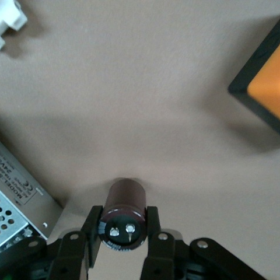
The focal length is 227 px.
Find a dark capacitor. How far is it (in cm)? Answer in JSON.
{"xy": [123, 213], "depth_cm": 13.3}
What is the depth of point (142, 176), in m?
0.183
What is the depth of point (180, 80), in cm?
16.8
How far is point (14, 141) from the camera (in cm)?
17.1
